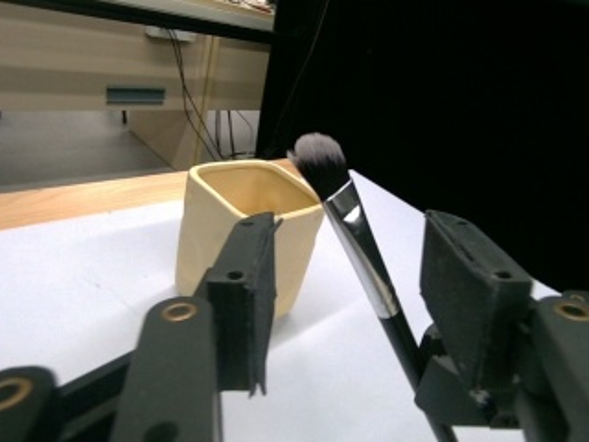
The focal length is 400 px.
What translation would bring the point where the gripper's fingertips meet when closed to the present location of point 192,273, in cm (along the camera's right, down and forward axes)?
(-8.8, 3.1, 18.3)

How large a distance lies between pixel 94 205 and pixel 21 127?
1790 millimetres

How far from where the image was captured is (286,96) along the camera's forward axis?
1450 mm

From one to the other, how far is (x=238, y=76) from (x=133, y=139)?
69.9cm

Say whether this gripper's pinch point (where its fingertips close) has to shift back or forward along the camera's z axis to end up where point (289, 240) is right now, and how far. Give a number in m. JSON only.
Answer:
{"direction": "forward", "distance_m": 0.162}

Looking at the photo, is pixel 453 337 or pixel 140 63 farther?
pixel 140 63

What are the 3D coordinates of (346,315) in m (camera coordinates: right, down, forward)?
(0.048, 0.085, 0.359)

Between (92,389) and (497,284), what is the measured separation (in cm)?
7.2

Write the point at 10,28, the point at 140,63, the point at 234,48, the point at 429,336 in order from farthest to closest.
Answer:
the point at 234,48 → the point at 140,63 → the point at 10,28 → the point at 429,336

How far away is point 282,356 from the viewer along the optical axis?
11.90 inches

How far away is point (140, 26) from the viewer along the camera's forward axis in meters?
1.323

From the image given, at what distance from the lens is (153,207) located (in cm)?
43.1

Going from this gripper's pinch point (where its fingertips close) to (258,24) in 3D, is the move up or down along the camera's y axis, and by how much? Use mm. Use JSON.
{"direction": "up", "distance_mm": 658}

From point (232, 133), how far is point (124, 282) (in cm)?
170.2

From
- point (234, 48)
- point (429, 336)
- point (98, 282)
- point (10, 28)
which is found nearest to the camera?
point (429, 336)

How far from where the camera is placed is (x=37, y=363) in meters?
0.252

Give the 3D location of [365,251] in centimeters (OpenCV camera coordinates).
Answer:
(1.8, 0.7, 9.8)

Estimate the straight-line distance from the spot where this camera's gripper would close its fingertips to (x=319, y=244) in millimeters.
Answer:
339

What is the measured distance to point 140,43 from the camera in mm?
1355

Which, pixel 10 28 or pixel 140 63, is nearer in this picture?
pixel 10 28

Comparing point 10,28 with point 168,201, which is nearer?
point 168,201

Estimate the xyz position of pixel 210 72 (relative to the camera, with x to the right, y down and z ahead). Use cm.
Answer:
(-32.9, -58.5, 158.4)

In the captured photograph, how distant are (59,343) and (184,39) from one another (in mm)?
1385

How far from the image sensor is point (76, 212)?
419 mm

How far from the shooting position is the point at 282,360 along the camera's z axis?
299mm

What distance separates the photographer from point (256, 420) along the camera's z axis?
0.830 ft

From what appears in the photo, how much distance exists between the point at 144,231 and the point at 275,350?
0.180 m
